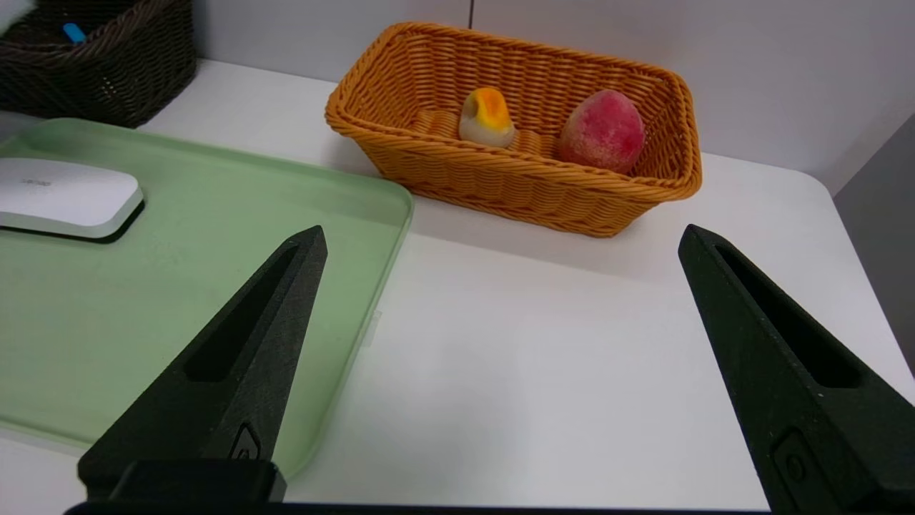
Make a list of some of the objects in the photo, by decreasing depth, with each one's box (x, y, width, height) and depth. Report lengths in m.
blue plastic object: [63, 23, 23, 21], 0.521 m
brown wicker basket: [326, 23, 375, 214], 0.471 m
yellow and white fruit: [459, 87, 56, 61], 0.429 m
dark brown wicker basket: [0, 0, 197, 127], 0.406 m
red peach: [558, 90, 87, 84], 0.396 m
white rectangular device: [0, 157, 143, 83], 0.349 m
green tray: [0, 119, 412, 357], 0.317 m

